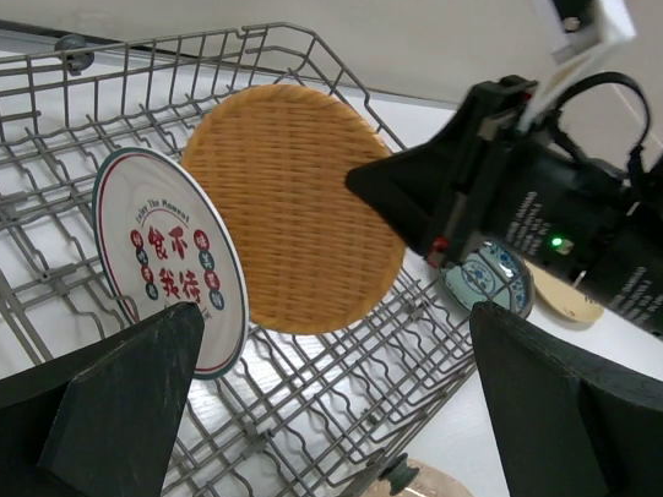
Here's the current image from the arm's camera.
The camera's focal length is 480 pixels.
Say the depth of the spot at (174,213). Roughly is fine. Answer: 0.33 m.
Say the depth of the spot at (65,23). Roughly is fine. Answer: 0.55 m.
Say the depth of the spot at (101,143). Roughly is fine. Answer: 0.50 m.
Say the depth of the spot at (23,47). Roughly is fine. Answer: 0.53 m.
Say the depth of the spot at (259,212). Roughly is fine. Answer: 0.34 m.
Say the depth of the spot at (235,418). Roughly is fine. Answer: 0.40 m.
